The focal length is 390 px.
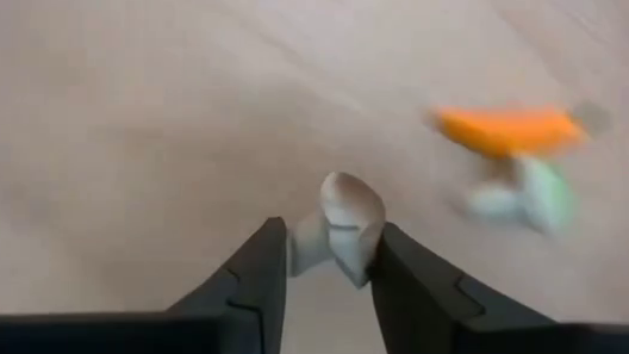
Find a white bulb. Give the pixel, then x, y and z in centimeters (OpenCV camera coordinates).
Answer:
(341, 233), at (0.6, 1.4, 9.6)

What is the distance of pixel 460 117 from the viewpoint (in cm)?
15.3

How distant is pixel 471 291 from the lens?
0.068 m

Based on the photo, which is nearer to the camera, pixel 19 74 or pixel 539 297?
pixel 19 74

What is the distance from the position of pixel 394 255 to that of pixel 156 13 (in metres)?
0.122

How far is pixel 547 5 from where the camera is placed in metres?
0.151

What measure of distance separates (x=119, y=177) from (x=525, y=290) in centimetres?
17.5

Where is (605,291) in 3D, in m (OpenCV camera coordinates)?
(0.126, 0.049, 0.172)

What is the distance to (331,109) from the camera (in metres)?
0.150

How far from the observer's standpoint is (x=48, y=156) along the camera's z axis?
0.472ft

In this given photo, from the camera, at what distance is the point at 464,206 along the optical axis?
161 mm

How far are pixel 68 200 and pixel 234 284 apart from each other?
11.5 centimetres

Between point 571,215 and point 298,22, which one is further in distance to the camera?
point 571,215

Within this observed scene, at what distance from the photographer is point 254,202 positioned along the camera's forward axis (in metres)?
0.153

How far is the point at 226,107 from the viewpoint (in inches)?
5.78

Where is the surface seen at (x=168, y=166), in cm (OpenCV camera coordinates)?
(-5.7, -0.4, 14.8)

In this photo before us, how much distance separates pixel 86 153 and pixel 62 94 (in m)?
0.023
